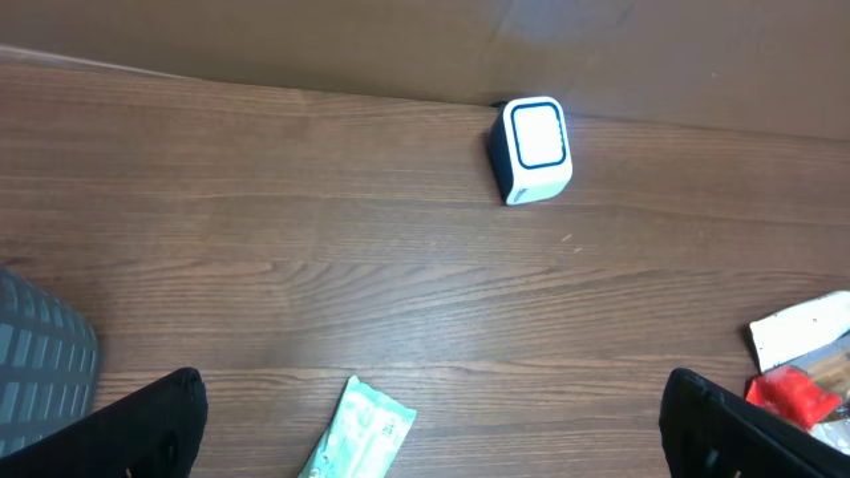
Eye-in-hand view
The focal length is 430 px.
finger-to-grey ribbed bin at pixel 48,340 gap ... 39 cm.
